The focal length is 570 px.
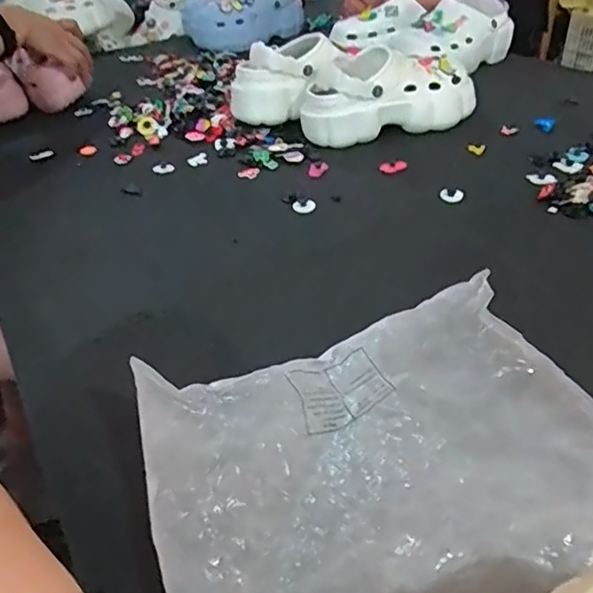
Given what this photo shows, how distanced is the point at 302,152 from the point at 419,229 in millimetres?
261

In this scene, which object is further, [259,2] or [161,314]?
[259,2]

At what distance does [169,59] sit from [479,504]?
110.7 centimetres

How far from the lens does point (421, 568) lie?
0.325 metres

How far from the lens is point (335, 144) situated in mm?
808

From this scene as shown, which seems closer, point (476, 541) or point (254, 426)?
point (476, 541)

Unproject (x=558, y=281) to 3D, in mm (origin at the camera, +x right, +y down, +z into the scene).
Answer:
(246, -14, 536)

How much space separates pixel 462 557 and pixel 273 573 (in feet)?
0.358

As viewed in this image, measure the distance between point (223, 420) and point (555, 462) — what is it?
0.225 m

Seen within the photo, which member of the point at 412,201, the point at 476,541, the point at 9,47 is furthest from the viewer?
the point at 9,47

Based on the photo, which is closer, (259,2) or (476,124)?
(476,124)

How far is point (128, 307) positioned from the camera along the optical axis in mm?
551

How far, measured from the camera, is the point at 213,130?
2.807 feet

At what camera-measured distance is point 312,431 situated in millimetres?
412

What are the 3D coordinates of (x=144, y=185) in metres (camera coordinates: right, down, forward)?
(-0.203, -0.147, 0.764)

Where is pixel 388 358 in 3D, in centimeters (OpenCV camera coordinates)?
(7.3, 4.9, 45.4)

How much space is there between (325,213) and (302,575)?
16.91 inches

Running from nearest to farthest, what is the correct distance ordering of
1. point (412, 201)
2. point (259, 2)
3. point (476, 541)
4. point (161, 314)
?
point (476, 541) → point (161, 314) → point (412, 201) → point (259, 2)

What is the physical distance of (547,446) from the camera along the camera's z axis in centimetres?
38.9

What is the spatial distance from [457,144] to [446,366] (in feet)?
1.492

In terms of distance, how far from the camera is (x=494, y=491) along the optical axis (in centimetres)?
35.6

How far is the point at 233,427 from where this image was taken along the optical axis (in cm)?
39.2

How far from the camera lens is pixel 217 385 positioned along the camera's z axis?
1.386 feet
